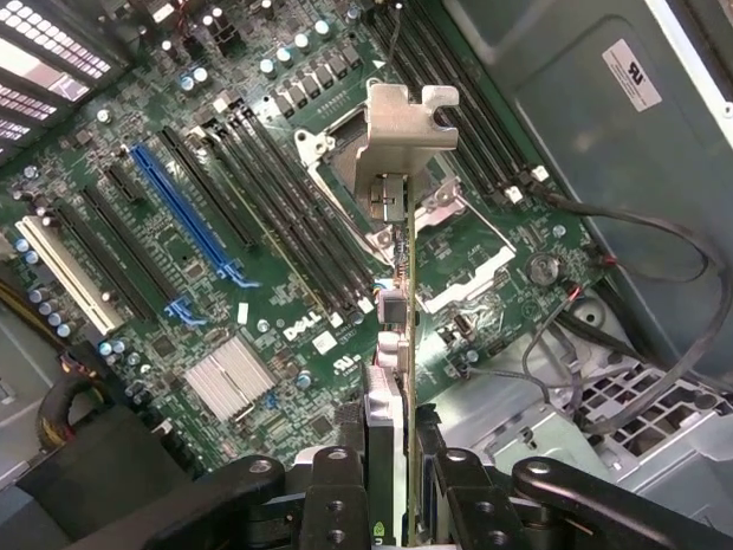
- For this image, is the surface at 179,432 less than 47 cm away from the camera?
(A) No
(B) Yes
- B
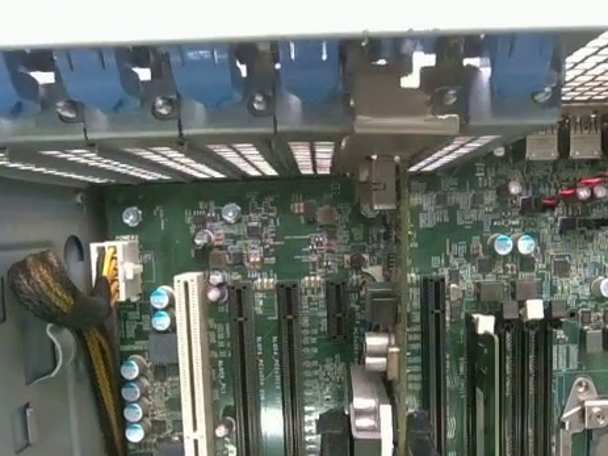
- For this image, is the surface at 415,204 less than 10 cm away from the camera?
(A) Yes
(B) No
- B
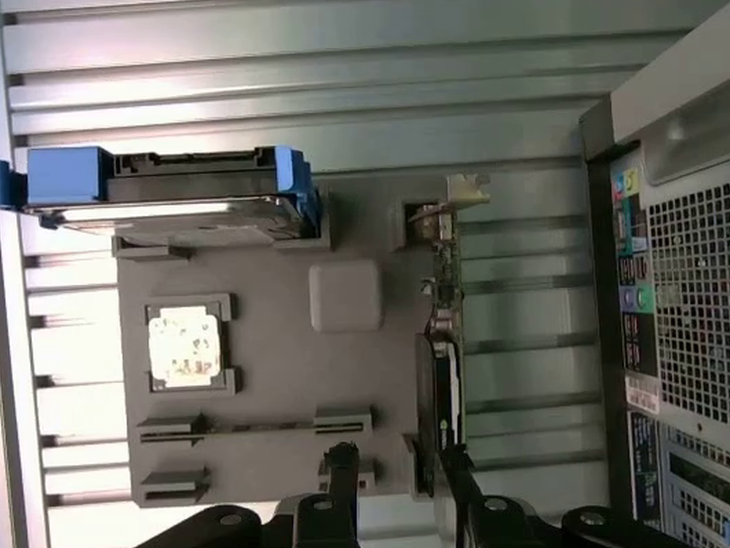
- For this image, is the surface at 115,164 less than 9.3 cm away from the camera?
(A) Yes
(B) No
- B
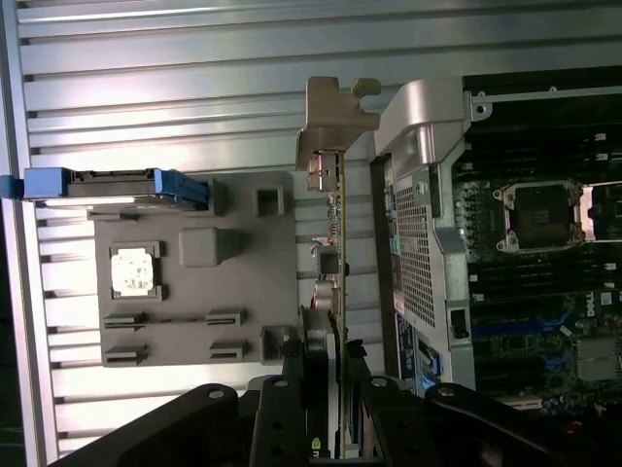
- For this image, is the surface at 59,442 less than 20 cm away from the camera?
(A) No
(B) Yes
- A
